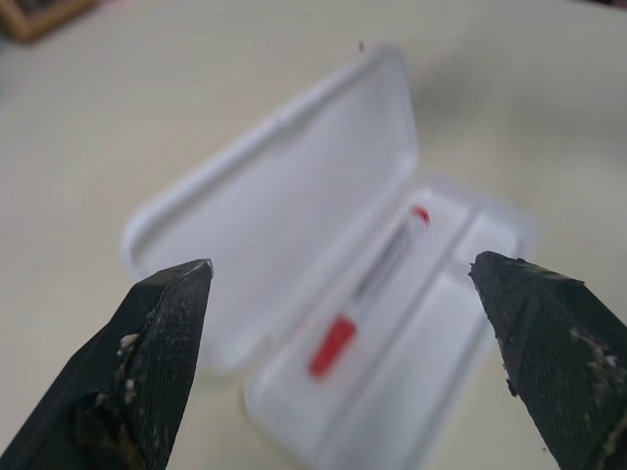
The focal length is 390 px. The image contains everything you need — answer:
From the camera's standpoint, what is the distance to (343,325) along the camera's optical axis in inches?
8.38

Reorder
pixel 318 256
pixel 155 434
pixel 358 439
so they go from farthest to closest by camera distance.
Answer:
pixel 318 256 → pixel 358 439 → pixel 155 434

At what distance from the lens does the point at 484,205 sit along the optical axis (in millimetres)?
275

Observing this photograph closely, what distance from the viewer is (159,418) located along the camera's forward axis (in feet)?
0.223

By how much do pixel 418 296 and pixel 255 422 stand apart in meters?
0.113

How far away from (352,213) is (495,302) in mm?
153

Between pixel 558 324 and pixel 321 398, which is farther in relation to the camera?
pixel 321 398

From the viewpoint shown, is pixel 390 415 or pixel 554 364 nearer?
pixel 554 364

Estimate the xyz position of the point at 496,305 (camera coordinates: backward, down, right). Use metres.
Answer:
(-0.089, 0.015, 0.043)

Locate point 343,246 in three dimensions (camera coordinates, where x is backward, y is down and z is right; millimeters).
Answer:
(-248, 5, 21)

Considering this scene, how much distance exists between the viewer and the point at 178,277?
8.3 centimetres

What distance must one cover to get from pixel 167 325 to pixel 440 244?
0.209 meters

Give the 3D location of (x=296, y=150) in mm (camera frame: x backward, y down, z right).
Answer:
(-188, -43, -7)

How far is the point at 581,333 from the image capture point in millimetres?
63

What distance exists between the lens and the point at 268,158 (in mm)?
176

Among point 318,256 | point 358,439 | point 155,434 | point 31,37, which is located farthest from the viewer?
point 31,37

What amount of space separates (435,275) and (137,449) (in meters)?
0.203

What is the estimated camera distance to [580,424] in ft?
0.209

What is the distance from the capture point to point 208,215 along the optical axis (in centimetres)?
16.1

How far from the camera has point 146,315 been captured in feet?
0.224

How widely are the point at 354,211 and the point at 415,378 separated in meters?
0.101

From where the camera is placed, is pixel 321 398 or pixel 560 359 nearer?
pixel 560 359

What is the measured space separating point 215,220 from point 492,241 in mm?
184
